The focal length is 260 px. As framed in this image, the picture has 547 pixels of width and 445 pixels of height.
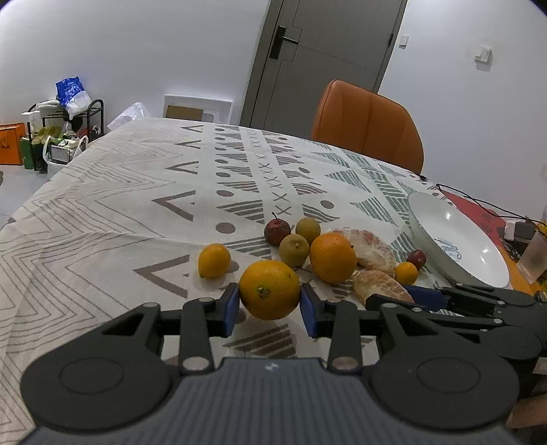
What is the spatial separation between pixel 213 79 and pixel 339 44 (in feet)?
2.861

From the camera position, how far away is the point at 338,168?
0.428 m

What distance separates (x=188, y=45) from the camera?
4.060 feet

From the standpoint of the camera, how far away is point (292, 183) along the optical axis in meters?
0.326

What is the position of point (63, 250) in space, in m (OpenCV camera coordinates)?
(-0.175, 0.019, 0.160)

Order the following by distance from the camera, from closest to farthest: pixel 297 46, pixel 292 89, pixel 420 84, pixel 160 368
pixel 160 368 → pixel 420 84 → pixel 297 46 → pixel 292 89

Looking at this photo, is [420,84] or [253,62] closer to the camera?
[420,84]

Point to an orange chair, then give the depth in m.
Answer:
[368,123], 0.795 m

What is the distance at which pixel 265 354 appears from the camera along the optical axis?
15.1cm

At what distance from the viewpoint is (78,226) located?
0.184m

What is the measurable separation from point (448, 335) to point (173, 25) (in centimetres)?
181.6

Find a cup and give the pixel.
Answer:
(535,257)

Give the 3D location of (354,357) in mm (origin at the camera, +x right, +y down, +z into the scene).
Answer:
(23, 36, 62)

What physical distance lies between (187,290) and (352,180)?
12.95 inches

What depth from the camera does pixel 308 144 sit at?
0.499 metres

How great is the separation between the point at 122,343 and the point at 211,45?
1721 millimetres

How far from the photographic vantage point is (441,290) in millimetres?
180

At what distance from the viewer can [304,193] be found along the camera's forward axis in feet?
1.020

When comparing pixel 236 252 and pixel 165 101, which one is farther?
pixel 165 101
